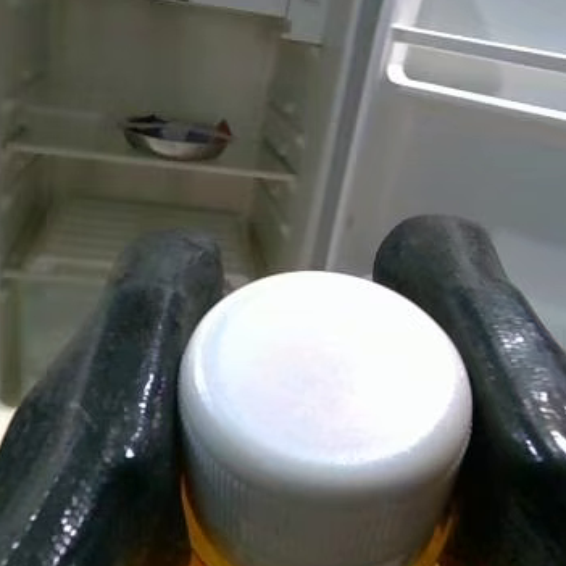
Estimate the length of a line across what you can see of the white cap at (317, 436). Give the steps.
Real span ≈ 2.8 cm
Opposite edges: (183, 436), (470, 436)
Span in the image = 470 − 183 = 287 px
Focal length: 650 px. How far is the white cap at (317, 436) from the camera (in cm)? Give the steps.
Depth = focal length × real span / span in the image = 650 × 2.8 / 287 = 6.3 cm
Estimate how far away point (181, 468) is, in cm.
6.6
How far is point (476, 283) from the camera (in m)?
0.075
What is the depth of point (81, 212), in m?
1.030
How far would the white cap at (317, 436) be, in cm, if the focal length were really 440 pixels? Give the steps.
Depth = focal length × real span / span in the image = 440 × 2.8 / 287 = 4.3 cm
